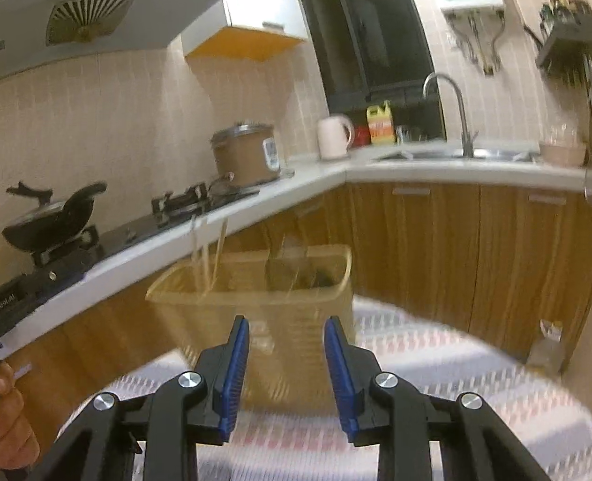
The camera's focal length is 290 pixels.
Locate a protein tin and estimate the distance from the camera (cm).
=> no protein tin visible
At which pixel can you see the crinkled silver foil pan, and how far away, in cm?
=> not in the image
is there a kettle here
=> yes
How far does the white L-shaped counter at (243, 214) sit from pixel (303, 363)?
=> around 54.9 centimetres
dist pixel (280, 369) to pixel (199, 166)?
=> around 119.3 centimetres
Any utensil basket in view?
=> yes
